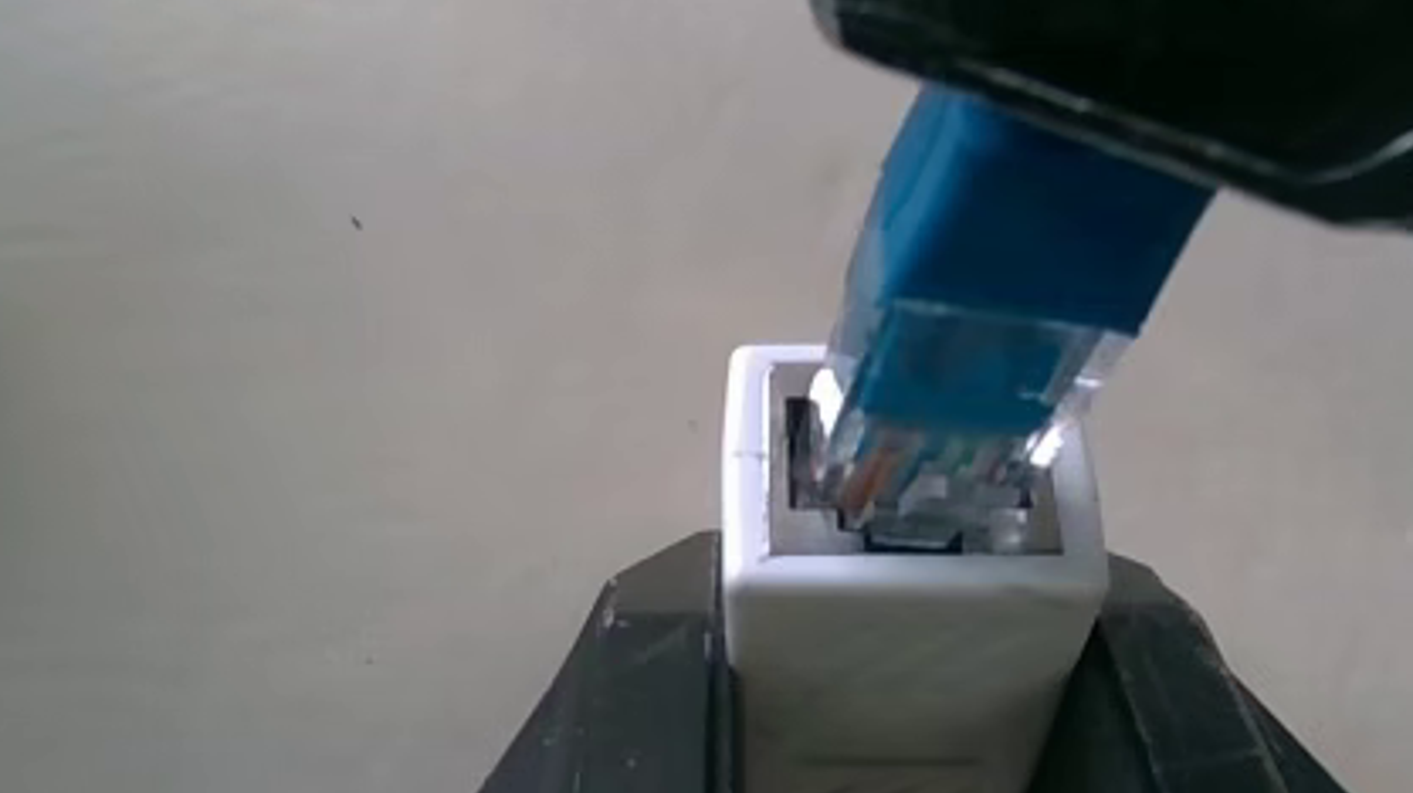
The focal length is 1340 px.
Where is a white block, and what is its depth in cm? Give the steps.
Position in the image: (903, 672)
Opposite edges: (723, 599), (1099, 599)
Size in the image = 1099 − 723 = 376 px
Physical size ≈ 2.1 cm
Depth = focal length × physical size / size in the image = 1340 × 2.1 / 376 = 7.5 cm
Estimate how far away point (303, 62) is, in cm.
12.4
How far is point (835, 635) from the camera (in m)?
0.08
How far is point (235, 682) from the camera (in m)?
0.10
